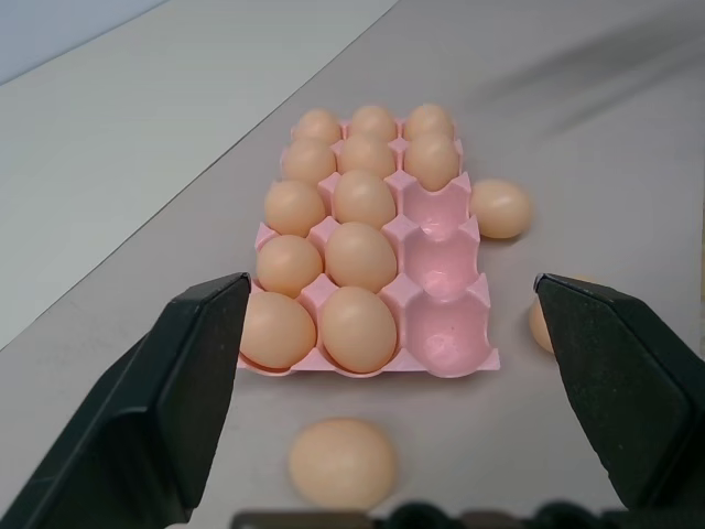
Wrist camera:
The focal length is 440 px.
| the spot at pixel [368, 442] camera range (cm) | 18 |
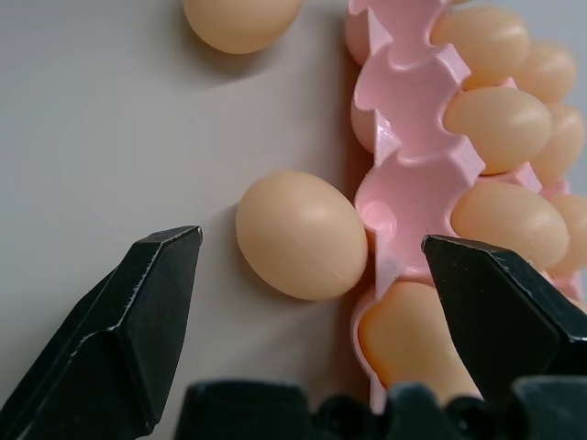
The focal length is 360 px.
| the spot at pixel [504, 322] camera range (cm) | 7 |
